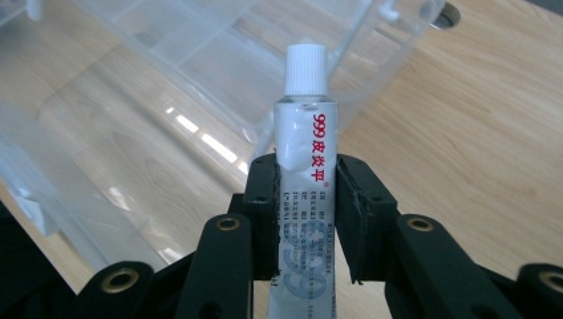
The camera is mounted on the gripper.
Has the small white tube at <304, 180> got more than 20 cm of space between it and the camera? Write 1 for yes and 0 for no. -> 0
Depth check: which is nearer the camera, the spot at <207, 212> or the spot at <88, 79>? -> the spot at <207, 212>
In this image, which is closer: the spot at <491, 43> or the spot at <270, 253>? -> the spot at <270, 253>
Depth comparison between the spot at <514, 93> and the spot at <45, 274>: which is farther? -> the spot at <514, 93>
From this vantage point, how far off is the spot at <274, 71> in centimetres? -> 35.3 cm
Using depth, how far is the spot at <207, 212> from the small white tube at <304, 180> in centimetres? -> 22.0 cm
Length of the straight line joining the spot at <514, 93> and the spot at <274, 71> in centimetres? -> 28.2 cm
